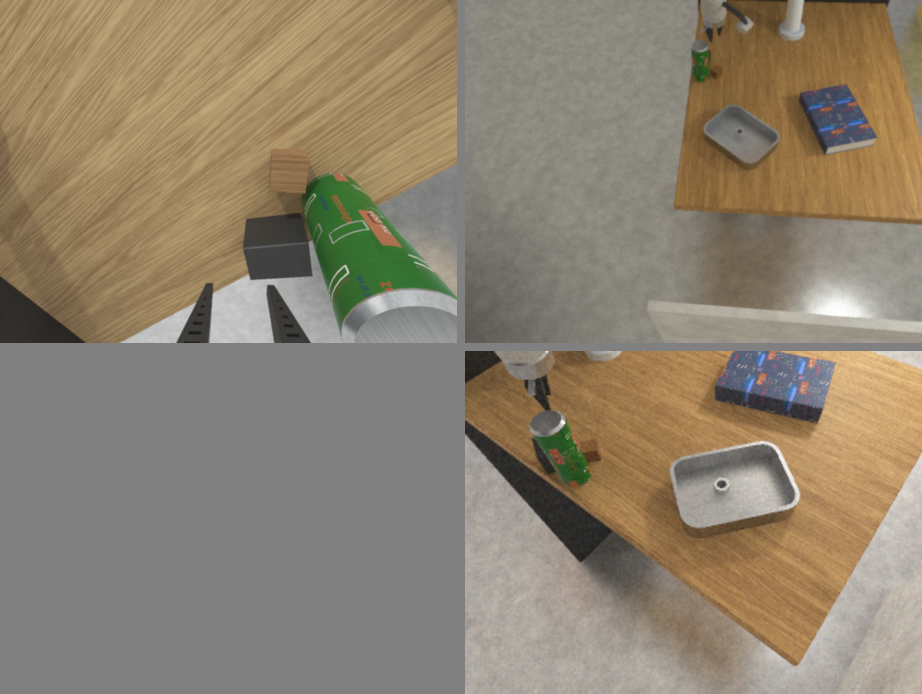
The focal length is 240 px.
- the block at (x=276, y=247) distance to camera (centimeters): 19.9
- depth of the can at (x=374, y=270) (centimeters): 11.1
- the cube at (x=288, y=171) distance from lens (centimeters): 19.2
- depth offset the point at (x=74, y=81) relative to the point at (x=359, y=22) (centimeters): 4.4
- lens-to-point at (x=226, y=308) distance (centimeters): 160.9
